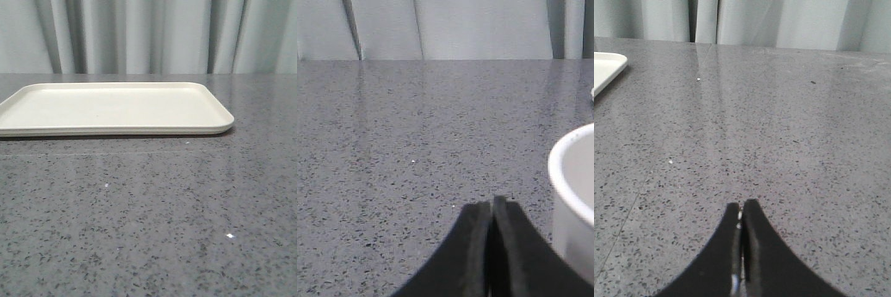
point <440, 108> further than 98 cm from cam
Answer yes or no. no
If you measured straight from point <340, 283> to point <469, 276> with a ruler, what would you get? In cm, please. 15.3
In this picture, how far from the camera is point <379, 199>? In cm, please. 28.2
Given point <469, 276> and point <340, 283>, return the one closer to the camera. point <469, 276>
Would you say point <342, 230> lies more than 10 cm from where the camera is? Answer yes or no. yes
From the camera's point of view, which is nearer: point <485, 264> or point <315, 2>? point <485, 264>
